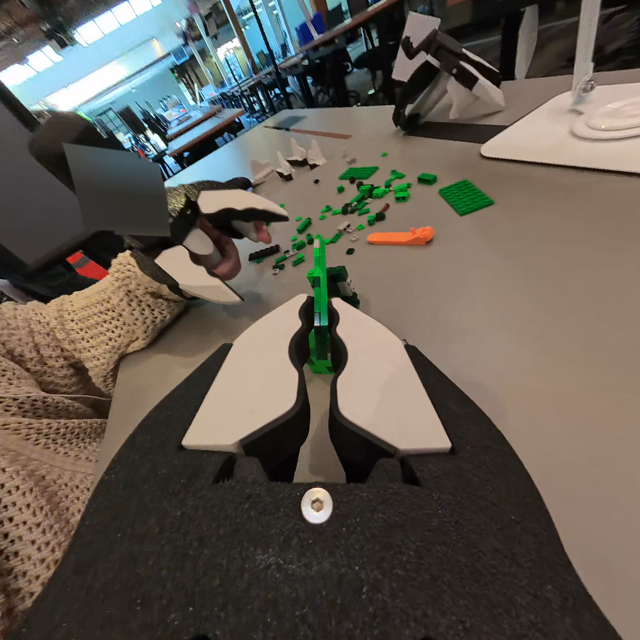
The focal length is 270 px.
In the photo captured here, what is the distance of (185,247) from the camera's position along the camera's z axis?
240 millimetres

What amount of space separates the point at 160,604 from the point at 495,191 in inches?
14.74

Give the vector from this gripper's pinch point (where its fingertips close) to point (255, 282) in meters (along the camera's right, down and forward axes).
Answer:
(-0.086, -0.040, 0.214)

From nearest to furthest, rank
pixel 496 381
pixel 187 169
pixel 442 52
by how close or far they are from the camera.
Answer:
pixel 496 381, pixel 442 52, pixel 187 169

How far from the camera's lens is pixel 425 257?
265 millimetres

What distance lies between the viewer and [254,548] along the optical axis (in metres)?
0.044

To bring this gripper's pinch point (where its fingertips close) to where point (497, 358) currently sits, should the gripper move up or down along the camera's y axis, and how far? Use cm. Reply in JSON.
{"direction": "down", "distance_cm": 3.5}

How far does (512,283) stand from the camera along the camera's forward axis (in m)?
0.209

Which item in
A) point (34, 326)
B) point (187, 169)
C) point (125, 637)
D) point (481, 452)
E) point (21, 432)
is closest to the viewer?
point (125, 637)

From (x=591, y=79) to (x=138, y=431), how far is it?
0.522 m

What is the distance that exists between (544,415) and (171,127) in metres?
5.030

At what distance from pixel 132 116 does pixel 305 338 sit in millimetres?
4988

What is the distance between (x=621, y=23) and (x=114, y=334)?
4.031 meters

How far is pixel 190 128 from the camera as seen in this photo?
309.8 cm

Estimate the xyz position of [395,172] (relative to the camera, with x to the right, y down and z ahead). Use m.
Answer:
(0.113, -0.220, 0.401)

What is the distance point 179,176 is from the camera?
1.312m

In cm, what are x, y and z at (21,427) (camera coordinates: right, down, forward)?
(-29.1, 10.5, 26.2)

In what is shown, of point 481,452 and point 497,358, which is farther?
point 497,358

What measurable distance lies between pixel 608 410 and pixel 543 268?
0.367 ft

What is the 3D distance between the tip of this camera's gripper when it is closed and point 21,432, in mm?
332

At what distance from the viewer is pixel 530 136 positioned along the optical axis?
1.059 ft

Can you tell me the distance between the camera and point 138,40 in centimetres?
493.1

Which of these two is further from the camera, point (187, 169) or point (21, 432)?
point (187, 169)

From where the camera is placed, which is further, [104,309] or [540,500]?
[104,309]

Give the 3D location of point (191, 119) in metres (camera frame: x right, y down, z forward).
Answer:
(-1.564, -2.442, 3.276)

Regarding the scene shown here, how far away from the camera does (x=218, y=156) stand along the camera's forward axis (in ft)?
4.207

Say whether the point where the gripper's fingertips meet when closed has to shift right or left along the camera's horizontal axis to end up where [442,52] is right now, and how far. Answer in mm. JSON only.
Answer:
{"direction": "right", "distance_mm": 176}
